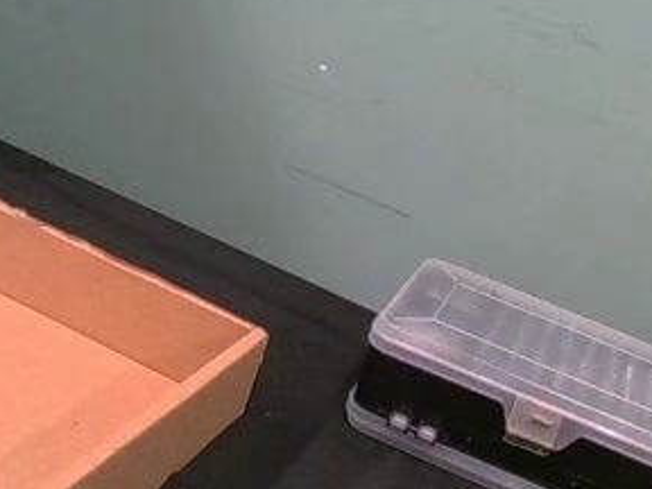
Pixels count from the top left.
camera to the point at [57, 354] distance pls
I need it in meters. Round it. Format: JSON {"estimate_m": 0.37}
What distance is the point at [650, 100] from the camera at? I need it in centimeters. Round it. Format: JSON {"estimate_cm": 64}
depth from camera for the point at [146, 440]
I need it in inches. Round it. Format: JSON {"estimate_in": 11}
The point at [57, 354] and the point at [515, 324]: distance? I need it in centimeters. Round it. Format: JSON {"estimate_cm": 19}
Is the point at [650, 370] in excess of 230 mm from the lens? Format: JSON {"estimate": true}
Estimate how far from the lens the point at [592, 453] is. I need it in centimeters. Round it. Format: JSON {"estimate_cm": 34}
